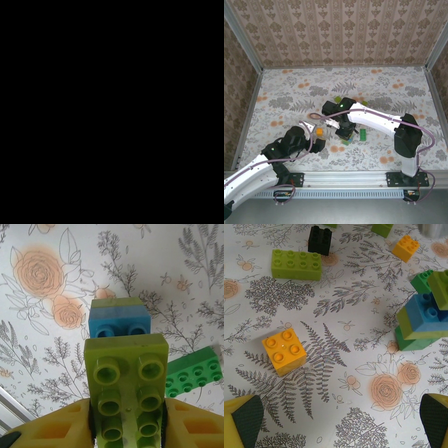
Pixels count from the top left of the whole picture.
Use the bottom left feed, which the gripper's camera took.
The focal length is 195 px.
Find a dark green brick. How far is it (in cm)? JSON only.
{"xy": [194, 371], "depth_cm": 19.3}
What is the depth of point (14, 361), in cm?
20.0
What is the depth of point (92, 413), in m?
0.08
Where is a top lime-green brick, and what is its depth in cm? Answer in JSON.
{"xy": [126, 380], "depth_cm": 7.5}
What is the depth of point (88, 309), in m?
0.18
